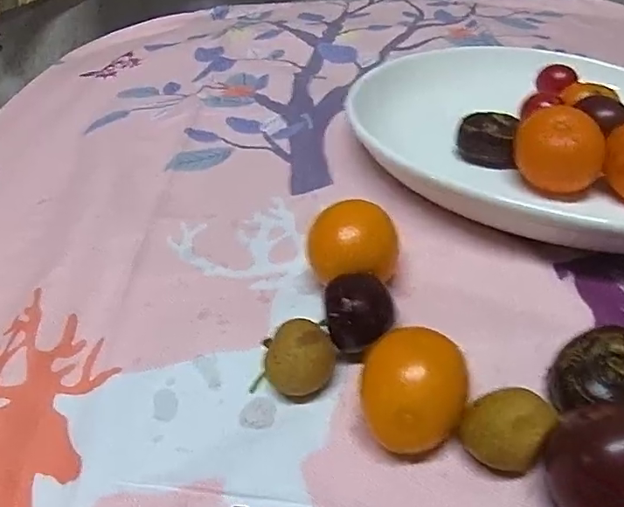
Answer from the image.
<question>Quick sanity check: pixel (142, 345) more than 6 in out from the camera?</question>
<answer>yes</answer>
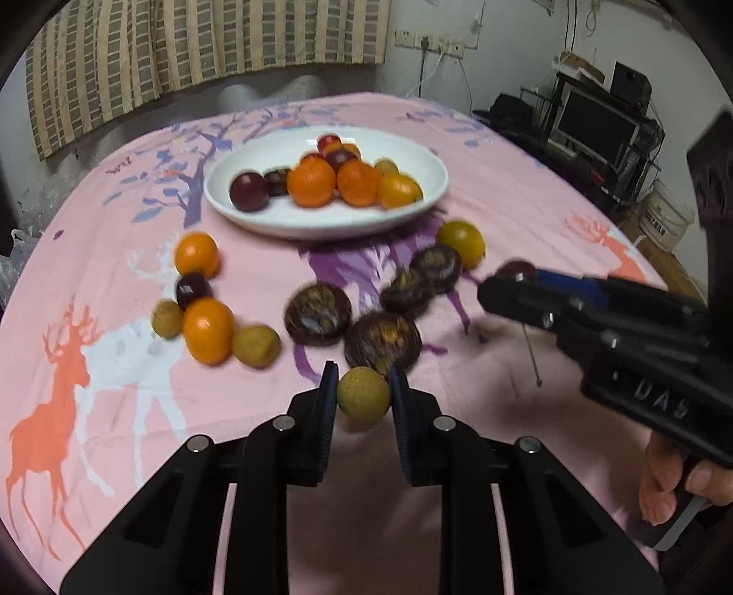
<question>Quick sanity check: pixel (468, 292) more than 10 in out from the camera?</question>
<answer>no</answer>
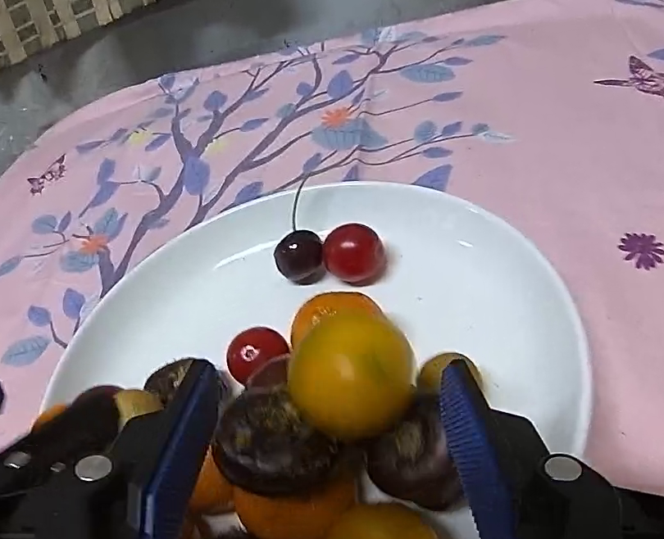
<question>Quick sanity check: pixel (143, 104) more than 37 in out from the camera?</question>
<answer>no</answer>
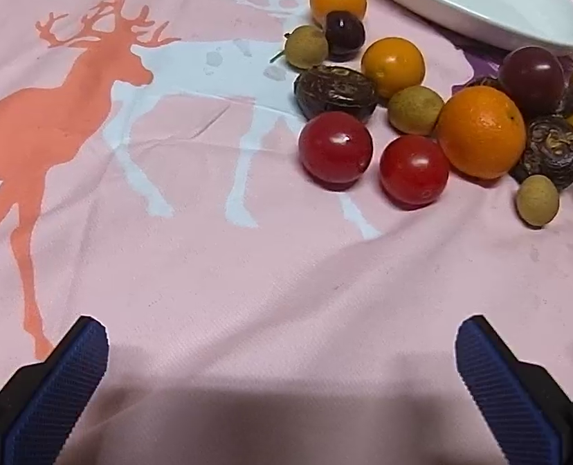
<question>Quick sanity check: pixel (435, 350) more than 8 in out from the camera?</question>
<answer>no</answer>
